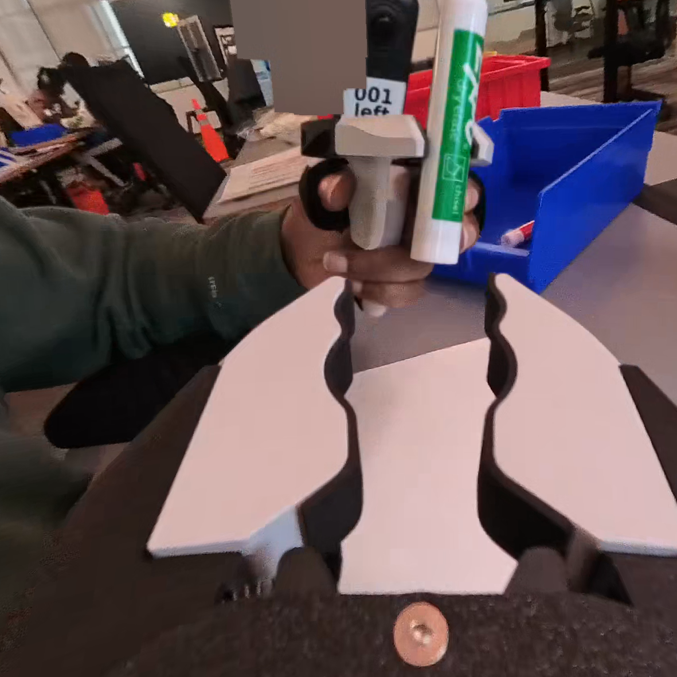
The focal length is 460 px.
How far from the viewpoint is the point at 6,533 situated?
11.33 inches

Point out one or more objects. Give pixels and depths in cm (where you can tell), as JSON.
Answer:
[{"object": "blue bin", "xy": [579, 172], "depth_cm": 36.0}, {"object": "red marker", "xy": [516, 234]}, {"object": "whiteboard", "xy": [419, 445], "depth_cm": 30.1}]

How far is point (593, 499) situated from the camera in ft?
0.206

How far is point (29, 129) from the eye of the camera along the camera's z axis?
395.3 cm

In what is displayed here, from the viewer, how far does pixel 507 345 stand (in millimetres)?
94

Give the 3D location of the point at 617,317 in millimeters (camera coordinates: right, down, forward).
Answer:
(229, -17, 338)

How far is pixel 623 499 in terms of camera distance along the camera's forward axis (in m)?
0.062

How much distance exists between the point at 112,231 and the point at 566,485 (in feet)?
1.545

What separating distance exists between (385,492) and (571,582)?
22.5 centimetres

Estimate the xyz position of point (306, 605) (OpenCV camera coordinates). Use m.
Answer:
(-0.002, 0.030, 0.055)

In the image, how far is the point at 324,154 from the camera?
0.768 feet

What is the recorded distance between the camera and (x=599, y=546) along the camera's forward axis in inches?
2.28

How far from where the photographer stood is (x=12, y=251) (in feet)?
1.319
